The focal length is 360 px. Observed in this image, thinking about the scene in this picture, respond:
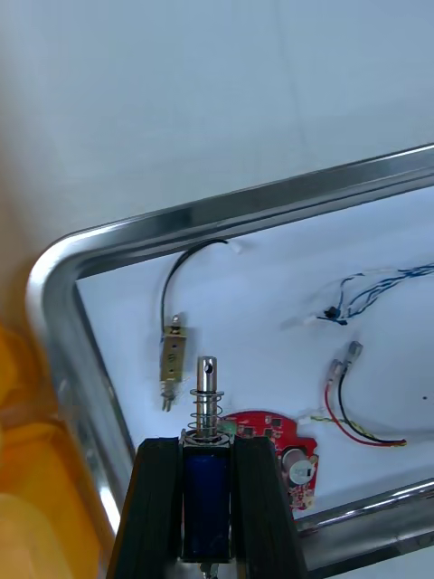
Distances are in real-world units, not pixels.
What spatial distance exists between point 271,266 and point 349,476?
16.7 cm

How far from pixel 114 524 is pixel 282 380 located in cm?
13.6

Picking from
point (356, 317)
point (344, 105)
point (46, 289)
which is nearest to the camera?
point (46, 289)

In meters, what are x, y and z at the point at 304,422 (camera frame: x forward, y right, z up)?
(0.241, 0.065, -0.097)

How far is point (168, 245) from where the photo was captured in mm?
204

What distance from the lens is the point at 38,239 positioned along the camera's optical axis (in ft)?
0.66

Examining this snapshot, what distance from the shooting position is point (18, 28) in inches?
7.12

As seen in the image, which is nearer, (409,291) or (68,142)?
(68,142)

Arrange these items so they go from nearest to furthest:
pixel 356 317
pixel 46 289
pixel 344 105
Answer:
pixel 46 289
pixel 344 105
pixel 356 317

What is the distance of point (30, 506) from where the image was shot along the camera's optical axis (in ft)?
0.53

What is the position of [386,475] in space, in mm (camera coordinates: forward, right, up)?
(258, 131, -143)

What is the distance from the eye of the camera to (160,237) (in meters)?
0.18

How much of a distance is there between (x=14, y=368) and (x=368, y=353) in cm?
22.0

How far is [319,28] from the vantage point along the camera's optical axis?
19.7 cm

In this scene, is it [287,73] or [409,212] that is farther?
[409,212]

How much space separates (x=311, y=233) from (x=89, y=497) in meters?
0.22

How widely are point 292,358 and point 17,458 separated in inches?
6.71

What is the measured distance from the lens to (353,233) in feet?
0.72

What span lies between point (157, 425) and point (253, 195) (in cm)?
15.5

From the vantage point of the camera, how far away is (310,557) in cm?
23.7

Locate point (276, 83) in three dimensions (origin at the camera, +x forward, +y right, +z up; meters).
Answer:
(0.200, 0.038, 0.112)

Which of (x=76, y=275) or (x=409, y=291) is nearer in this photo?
(x=76, y=275)

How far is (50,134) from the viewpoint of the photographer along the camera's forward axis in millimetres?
192
